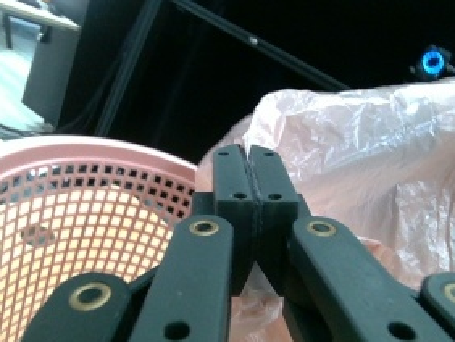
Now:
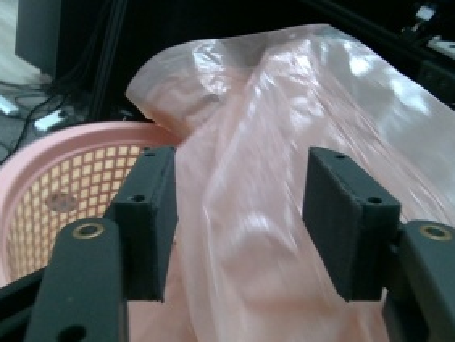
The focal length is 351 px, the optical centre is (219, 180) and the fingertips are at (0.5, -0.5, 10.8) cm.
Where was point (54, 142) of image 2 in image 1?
[33, 146]
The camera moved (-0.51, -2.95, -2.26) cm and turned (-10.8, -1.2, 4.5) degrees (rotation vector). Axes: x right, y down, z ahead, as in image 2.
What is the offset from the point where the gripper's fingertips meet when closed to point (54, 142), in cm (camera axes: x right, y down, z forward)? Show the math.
In image 1: (33, 146)
Lens distortion: small
With the camera's turn undone = (33, 146) rotated by (10.8, 1.2, -4.5) degrees = (32, 93)
Shift in y = 93 - 142 = -49 px
Pixels from centre = 93 - 180 = -87 px
Depth = (focal length · move down - pixels from centre · move ahead) / shift = (351 · (-2.95) - (-87) · (-2.26)) / (-49) = (-1035.45 - 196.62) / (-49) = -1232.07 / (-49) = 25.1 cm
Right of the camera = (x - centre x) · depth / focal length = (54 - 219) · 25.1 / 351 = -11.8 cm
Down from the camera = (y - centre y) · depth / focal length = (142 - 180) · 25.1 / 351 = -2.7 cm
Offset = (right, down, depth) - fingertips = (-11.8, -2.7, 25.1) - (0.5, -0.5, 10.8) = (-12.3, -2.2, 14.3) cm
If I closed now, would that point be between the fingertips? no
